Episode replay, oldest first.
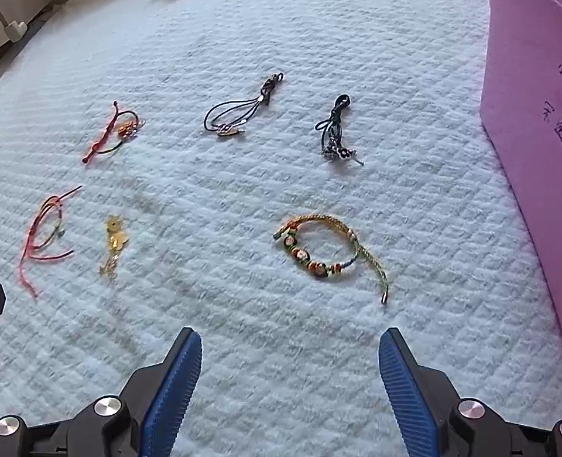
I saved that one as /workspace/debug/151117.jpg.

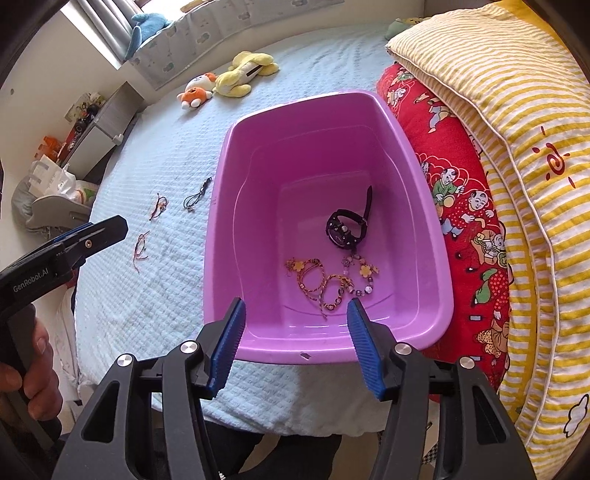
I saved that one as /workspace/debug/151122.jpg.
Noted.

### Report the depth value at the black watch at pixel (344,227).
It's 35.5 cm away.

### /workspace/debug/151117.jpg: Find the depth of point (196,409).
About 20.9 cm from the camera.

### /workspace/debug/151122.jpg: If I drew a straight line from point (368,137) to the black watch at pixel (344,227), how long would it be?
Estimated: 16.4 cm.

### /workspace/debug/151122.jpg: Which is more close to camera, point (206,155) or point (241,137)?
That would be point (241,137).

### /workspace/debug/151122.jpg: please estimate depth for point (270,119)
Looks like 32.8 cm.

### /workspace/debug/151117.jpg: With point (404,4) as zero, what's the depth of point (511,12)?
Depth difference is -27.0 cm.

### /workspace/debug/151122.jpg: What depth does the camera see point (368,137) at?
The camera is 34.0 cm from point (368,137).

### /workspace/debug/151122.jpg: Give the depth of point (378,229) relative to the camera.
Close to 39.0 cm.

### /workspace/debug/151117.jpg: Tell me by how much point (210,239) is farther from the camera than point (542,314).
It's 7.9 cm deeper.

